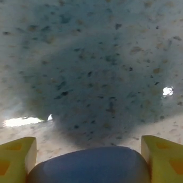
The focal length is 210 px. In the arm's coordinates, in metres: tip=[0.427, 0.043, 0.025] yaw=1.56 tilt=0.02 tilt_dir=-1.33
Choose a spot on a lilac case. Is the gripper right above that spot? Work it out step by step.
Lilac case: at (87, 171)
Where the gripper would land: (89, 129)
Gap right in the picture: about 0.001 m
Gap up in the picture: about 0.011 m, after correcting for the viewing angle (in raw pixels, the point is below the landing spot)
Picture right, in the arm's axes = (cos(yaw), sin(yaw)) = (cos(1.56), sin(1.56)) = (0.011, 1.000)
Picture up, in the arm's axes = (-sin(yaw), cos(yaw)) = (-1.000, 0.011)
Move = gap right * picture right + gap up * picture up = 0.001 * (0.011, 1.000) + 0.011 * (-1.000, 0.011) = (-0.011, 0.001) m
Target = tip + move = (0.427, 0.043) + (-0.011, 0.001) = (0.416, 0.044) m
Length of the move = sqrt((-0.011)^2 + 0.001^2) = 0.011 m
Lined up (within 0.02 m)? 0.011 < 0.02, so yes
